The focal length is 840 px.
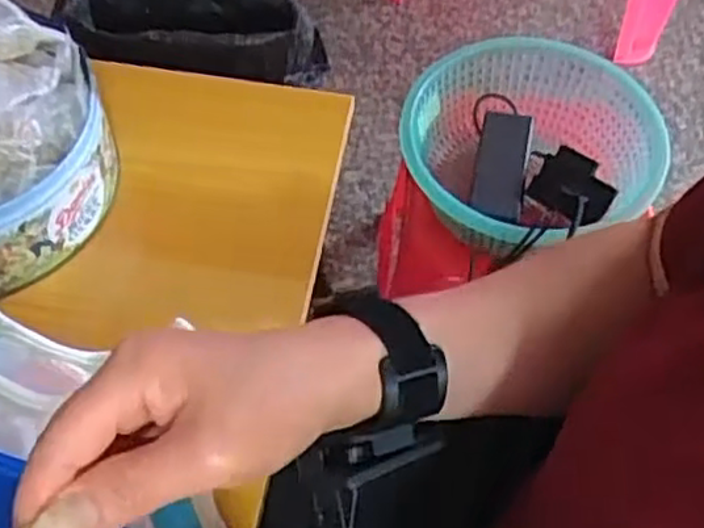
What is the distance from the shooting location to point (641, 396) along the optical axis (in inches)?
12.25

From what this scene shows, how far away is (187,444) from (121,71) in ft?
1.218

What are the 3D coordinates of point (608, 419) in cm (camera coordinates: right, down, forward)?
(9.7, 5.9, 32.0)

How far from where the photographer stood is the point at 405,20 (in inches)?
50.35

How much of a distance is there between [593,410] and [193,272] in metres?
0.254

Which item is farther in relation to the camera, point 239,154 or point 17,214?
point 239,154

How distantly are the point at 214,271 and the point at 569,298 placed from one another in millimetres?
209

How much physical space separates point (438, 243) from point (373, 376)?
452 mm

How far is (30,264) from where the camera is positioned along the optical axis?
1.591 ft

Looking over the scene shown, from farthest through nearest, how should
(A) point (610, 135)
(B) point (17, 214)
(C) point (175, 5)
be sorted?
(C) point (175, 5) → (A) point (610, 135) → (B) point (17, 214)

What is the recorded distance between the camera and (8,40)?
48.3 cm

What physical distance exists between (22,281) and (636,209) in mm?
500

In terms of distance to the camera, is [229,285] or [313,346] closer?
[313,346]

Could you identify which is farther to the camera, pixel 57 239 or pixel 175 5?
pixel 175 5

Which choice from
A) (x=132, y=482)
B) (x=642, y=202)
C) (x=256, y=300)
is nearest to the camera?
(x=132, y=482)

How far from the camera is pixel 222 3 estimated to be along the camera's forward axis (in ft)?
3.173

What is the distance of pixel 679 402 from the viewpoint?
0.950ft

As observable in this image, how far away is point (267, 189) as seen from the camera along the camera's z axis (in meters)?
0.542

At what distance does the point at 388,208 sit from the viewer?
107.2 cm

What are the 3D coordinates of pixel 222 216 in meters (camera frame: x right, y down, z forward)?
(-0.084, -0.031, 0.541)

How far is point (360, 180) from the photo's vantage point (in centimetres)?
111.2

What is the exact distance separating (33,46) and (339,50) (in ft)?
2.567

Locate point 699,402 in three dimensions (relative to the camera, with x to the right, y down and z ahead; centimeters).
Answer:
(11.5, 4.6, 28.0)
